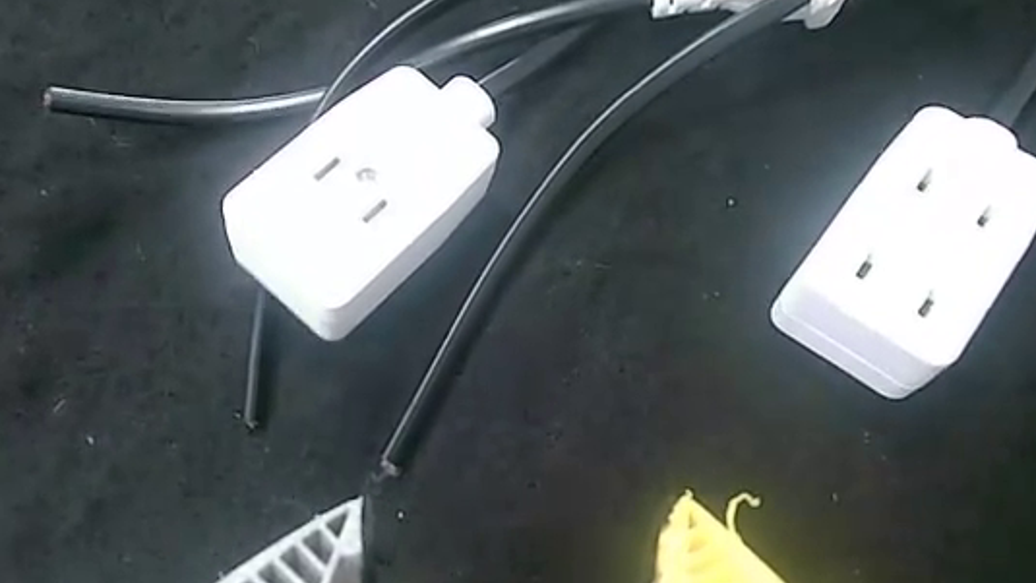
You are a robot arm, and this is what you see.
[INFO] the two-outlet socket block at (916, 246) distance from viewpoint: 5.9 inches
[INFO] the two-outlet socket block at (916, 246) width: 1.1 inches
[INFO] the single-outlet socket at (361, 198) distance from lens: 6.4 inches
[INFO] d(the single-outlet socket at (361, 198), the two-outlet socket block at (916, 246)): 3.8 inches
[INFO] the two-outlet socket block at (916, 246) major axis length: 2.1 inches
